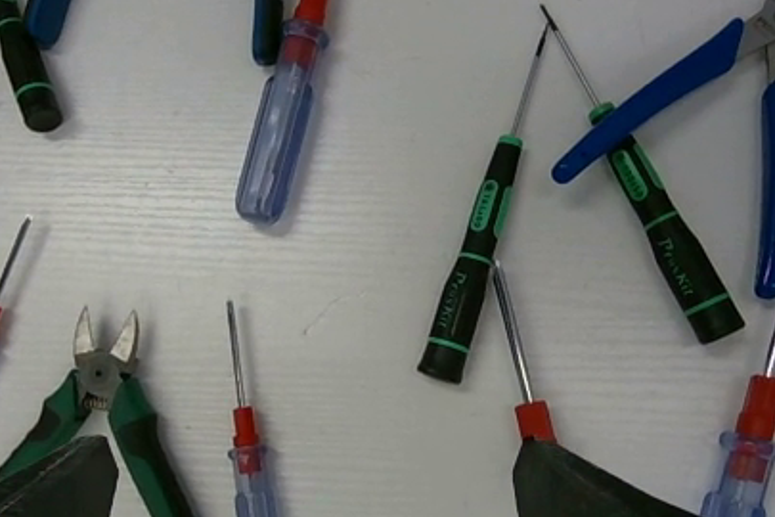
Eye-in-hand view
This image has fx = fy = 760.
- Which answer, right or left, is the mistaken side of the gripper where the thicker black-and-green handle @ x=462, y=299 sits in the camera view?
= left
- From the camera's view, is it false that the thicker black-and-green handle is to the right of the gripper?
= no
